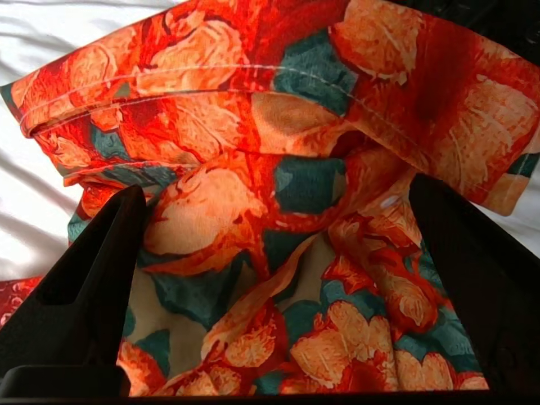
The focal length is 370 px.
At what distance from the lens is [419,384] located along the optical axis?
0.226 metres

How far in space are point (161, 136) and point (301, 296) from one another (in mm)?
144

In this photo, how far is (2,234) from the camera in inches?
9.29

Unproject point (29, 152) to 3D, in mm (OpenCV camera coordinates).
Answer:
(-186, -38, 266)

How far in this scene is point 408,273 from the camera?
26.6 centimetres

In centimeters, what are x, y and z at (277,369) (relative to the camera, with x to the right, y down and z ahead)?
(0.3, 9.5, 20.4)

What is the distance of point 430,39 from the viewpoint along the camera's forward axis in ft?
0.346

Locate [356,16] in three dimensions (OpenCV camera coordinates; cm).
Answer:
(2.2, -4.7, 9.3)

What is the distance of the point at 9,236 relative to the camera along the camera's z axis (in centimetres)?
23.6

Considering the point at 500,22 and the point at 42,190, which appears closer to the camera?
the point at 500,22

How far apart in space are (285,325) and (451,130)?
0.143m

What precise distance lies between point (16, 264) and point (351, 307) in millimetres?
219

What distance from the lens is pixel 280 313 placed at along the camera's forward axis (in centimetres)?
21.6

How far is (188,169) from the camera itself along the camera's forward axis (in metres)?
0.125

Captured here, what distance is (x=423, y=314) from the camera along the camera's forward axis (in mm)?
247

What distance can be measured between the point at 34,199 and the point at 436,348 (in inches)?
11.63

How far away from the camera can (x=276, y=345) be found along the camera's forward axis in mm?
209

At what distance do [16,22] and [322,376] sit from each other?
40.0 centimetres

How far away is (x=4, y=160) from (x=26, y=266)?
93 mm
